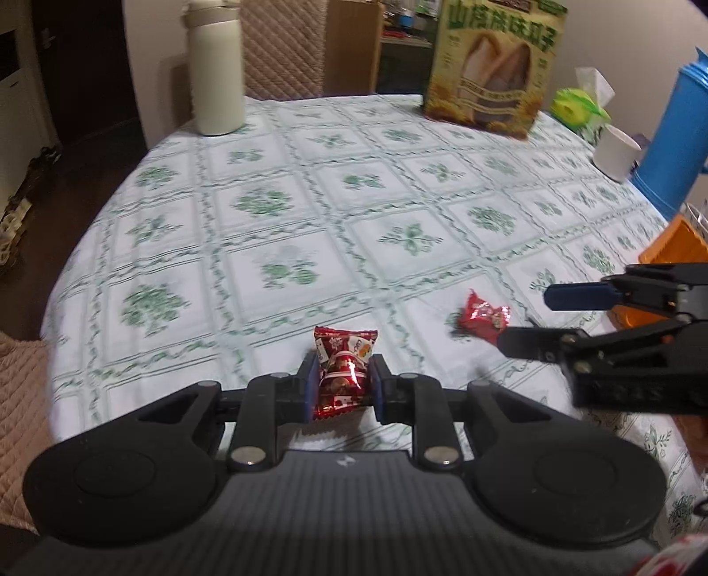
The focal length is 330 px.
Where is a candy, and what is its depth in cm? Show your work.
Position in the image: (484, 317)
Endpoints: (475, 336), (491, 304)
Size in the image = √((491 − 475)² + (336 − 304)²) = 36 px
Actual size ≈ 2.3 cm
Distance from the camera = focal length × actual size ÷ size in the image = 330 × 2.3 ÷ 36 = 21.1 cm
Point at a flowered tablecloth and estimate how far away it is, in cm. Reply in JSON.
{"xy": [309, 213], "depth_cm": 27.3}
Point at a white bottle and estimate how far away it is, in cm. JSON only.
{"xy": [216, 66], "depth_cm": 29.9}
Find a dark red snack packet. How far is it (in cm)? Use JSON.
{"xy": [341, 376], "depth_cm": 13.7}
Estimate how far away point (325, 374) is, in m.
0.141
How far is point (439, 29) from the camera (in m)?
0.327
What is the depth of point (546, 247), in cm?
27.5
